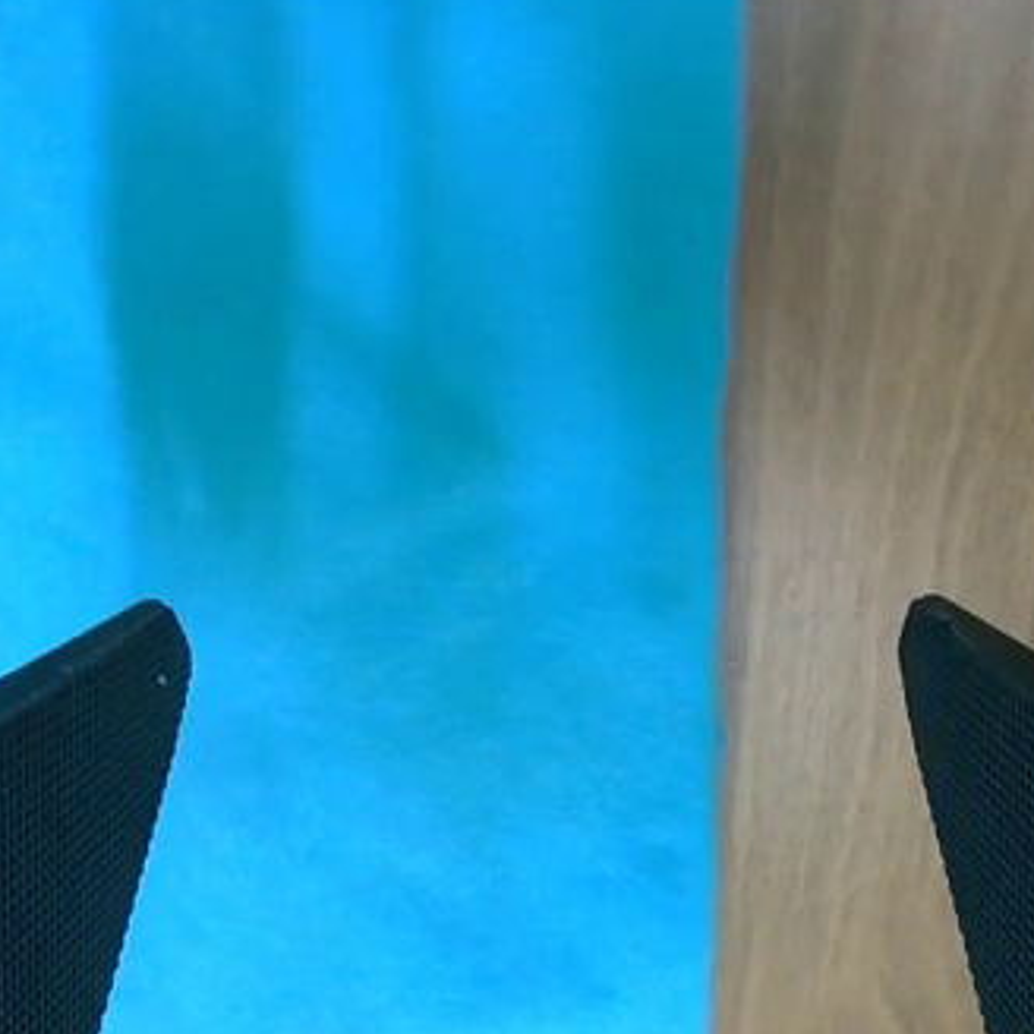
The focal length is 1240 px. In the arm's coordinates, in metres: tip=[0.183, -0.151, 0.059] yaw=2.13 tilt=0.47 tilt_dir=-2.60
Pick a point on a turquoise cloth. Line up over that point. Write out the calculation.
Turquoise cloth: pixel (152, 152)
Where the gripper would land: (543, 464)
Gap right in the image: about -0.053 m
Gap up in the image: about 0.051 m
Image right, in the arm's axes = (cos(yaw), sin(yaw)) = (cos(2.13), sin(2.13)) = (-0.531, 0.848)
Image up, in the arm's axes = (-sin(yaw), cos(yaw)) = (-0.848, -0.531)
Move = gap right * image right + gap up * image up = -0.053 * (-0.531, 0.848) + 0.051 * (-0.848, -0.531) = (-0.015, -0.072) m
Target = tip + move = (0.183, -0.151) + (-0.015, -0.072) = (0.168, -0.223) m
Distance to move = sqrt((-0.015)^2 + (-0.072)^2) = 0.074 m
Already lined up (within 0.02 m)? 0.074 >= 0.02, so no
